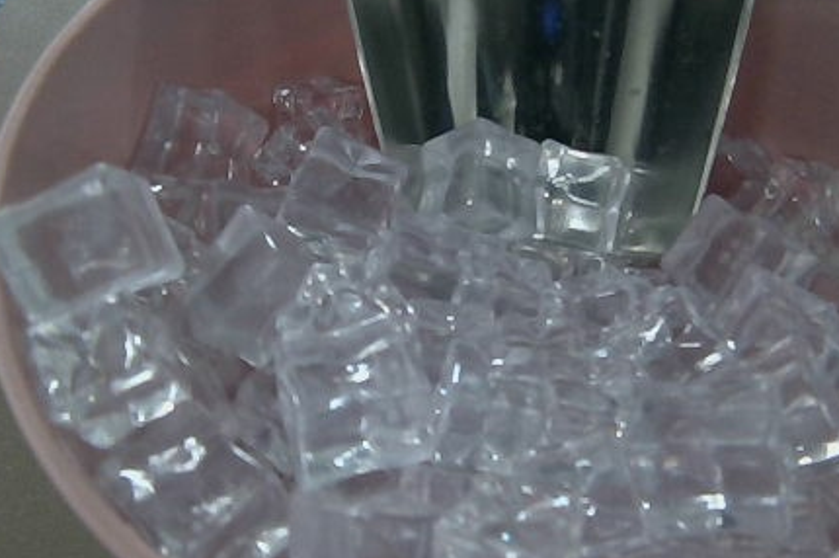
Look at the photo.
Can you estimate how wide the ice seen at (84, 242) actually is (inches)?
Around 1.0 in across.
